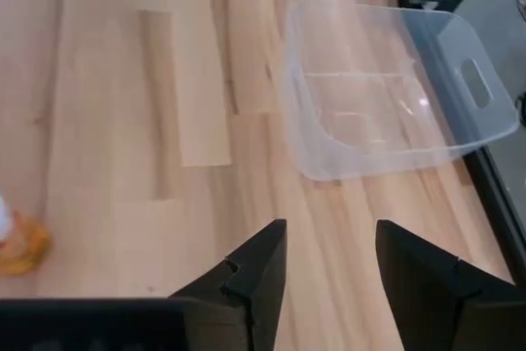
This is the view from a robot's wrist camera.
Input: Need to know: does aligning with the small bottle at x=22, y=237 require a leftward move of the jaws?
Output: yep
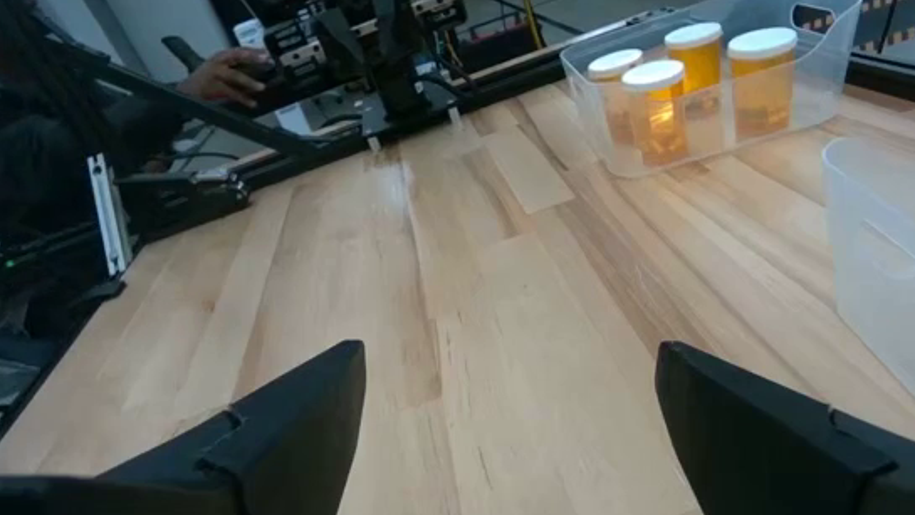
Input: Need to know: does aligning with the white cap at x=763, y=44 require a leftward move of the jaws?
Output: nope
